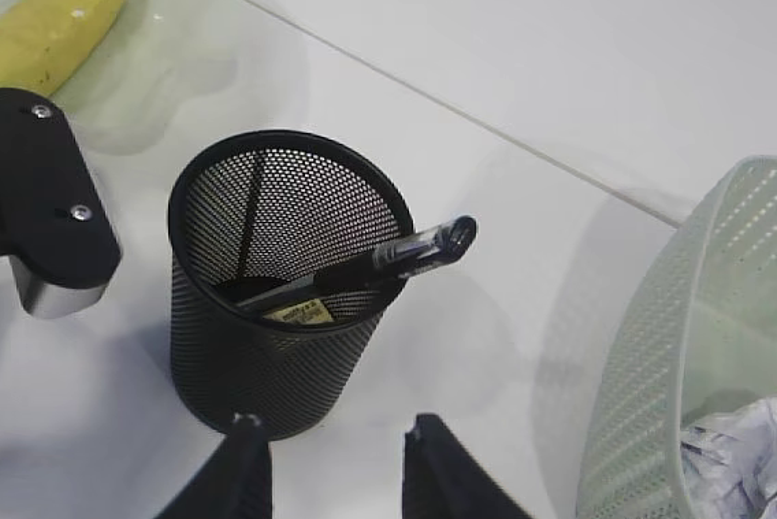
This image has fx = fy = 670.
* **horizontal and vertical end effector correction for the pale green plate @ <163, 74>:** left: 9 cm / up: 3 cm
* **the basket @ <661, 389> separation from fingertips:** 17 cm
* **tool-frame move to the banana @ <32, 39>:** left: 14 cm / up: 5 cm / forward: 25 cm
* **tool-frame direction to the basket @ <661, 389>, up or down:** down
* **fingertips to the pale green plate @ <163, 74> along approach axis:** 30 cm
